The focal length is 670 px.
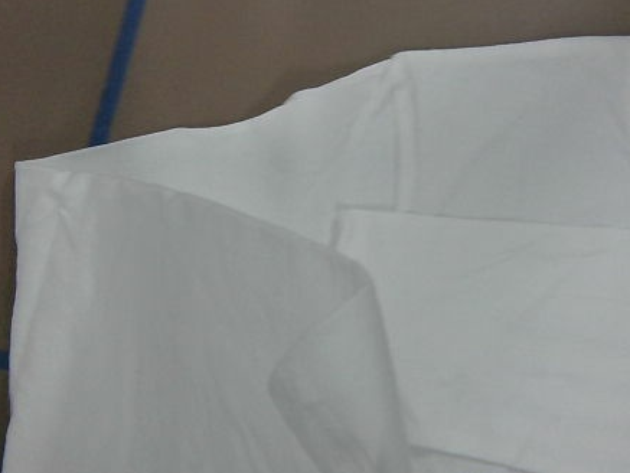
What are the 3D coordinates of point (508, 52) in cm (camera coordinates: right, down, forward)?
(11.9, -11.4, 40.5)

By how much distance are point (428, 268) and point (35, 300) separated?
21.7 centimetres

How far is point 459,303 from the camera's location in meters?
0.379

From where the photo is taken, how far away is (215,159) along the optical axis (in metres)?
0.390

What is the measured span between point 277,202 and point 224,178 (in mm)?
34

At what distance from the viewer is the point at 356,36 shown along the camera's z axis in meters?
0.407

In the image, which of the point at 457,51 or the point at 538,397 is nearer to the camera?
the point at 538,397

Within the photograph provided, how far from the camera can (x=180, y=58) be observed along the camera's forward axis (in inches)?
15.67

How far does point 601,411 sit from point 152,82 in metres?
0.316

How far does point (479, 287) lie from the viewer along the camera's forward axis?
0.380 m

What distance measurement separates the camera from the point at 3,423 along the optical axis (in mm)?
377

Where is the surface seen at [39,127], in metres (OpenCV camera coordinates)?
(-0.155, -0.062, 0.387)

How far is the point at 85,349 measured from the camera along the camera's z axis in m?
0.371

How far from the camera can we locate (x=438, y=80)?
1.318 feet

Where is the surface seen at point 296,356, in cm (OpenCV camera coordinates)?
(-0.7, 4.7, 26.8)

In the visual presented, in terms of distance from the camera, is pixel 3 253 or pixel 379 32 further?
pixel 379 32

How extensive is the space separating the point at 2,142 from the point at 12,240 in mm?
55

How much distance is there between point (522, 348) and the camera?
37.2 cm

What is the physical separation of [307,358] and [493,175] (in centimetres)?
18.9

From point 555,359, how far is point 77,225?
0.905ft

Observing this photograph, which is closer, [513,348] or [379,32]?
[513,348]
